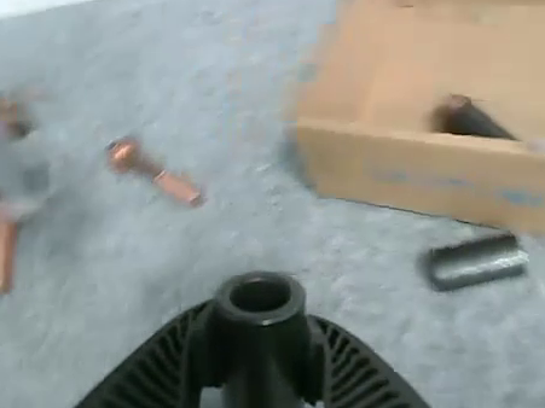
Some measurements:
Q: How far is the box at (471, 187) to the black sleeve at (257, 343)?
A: Around 0.140 metres.
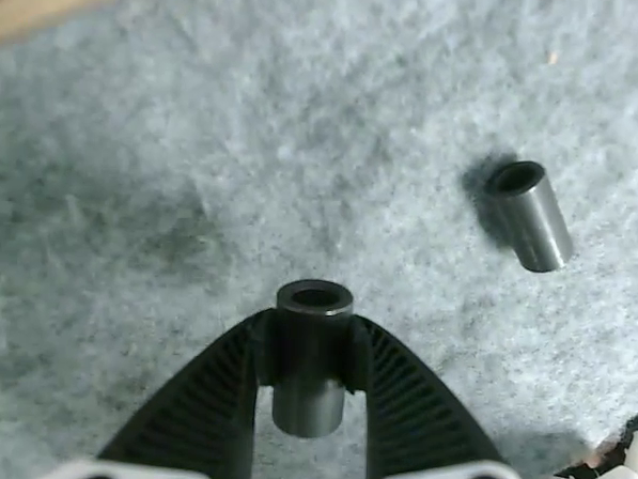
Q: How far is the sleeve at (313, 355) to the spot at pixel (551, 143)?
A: Around 0.101 metres.
